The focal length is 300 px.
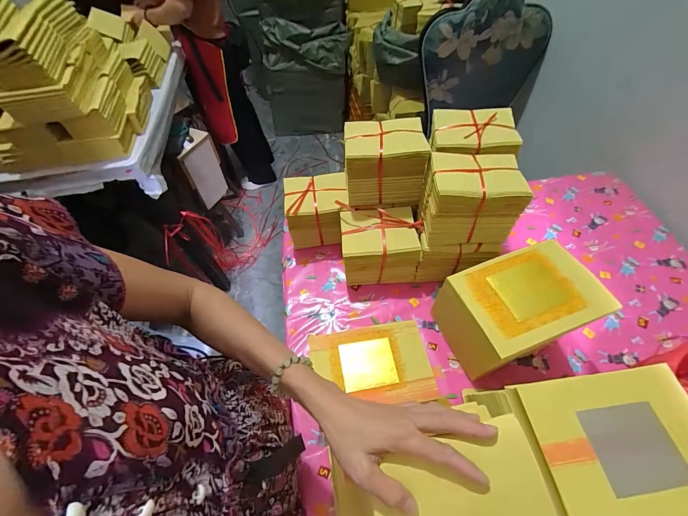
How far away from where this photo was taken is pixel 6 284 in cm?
18.7

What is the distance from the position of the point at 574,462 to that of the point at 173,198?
63.99 inches

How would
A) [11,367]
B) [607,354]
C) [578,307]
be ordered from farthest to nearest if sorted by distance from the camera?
[607,354], [578,307], [11,367]

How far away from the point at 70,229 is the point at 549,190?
1.025 meters

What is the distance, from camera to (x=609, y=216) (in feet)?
2.637

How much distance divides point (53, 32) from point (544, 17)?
1418mm

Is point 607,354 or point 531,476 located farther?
point 607,354

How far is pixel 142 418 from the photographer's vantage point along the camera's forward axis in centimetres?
20.5

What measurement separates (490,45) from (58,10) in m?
1.278

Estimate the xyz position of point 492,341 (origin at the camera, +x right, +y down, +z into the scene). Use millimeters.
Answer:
(233, 131, 477)

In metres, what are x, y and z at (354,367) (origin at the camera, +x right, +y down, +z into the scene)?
(0.022, 0.220, 0.612)

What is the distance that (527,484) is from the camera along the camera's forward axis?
28.8 centimetres

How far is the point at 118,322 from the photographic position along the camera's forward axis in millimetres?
265

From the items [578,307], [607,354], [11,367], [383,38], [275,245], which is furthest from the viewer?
[275,245]

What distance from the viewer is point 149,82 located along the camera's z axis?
1.096 meters

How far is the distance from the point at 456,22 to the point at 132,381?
126.2 centimetres

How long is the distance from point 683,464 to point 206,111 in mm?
2053

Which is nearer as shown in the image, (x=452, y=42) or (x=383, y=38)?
(x=452, y=42)

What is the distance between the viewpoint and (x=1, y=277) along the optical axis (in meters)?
0.186

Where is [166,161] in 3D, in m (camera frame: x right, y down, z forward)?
(-0.707, -0.384, 1.212)

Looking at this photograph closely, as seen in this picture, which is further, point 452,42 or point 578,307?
point 452,42

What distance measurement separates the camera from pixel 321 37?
71.12 inches

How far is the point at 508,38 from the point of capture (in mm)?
1024
